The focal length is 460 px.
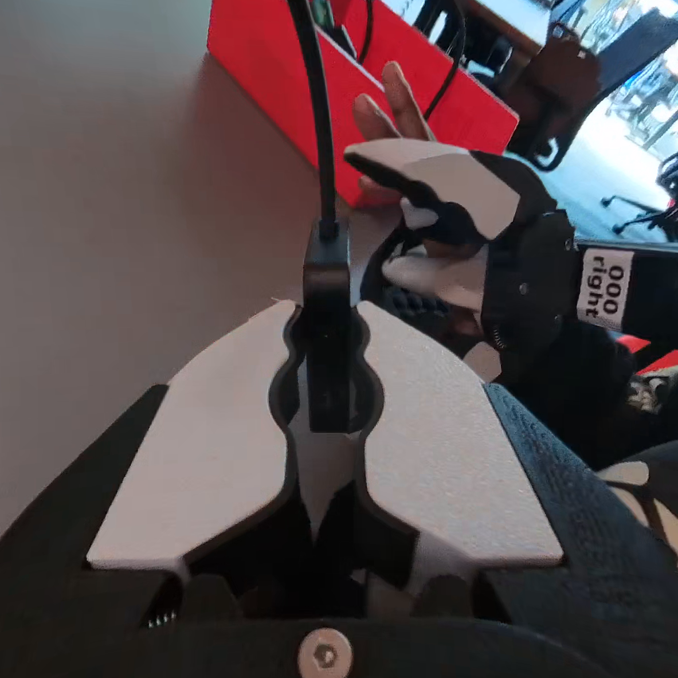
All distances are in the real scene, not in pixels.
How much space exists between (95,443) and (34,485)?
141mm

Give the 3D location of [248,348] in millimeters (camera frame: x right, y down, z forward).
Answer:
(-21, 2, 104)

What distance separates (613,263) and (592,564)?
0.21 meters

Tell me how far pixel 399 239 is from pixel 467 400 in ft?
0.70

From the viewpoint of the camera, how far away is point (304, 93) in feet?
1.39

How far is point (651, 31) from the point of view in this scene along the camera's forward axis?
71.37 inches

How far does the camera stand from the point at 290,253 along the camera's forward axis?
355 mm

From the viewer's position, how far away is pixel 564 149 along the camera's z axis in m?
1.98

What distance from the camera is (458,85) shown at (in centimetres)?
52.0

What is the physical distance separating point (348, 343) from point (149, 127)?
33.3 centimetres

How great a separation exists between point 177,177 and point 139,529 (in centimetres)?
33.4

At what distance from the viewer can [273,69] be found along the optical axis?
44.0 centimetres

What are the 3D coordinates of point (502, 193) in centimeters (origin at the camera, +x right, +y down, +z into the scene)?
(7.3, -6.6, 21.0)

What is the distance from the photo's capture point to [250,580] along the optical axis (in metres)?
0.07

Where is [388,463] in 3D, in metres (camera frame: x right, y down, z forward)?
(0.008, 0.021, 0.077)

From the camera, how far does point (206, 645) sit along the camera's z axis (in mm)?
50

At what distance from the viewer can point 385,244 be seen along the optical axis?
30.0 cm
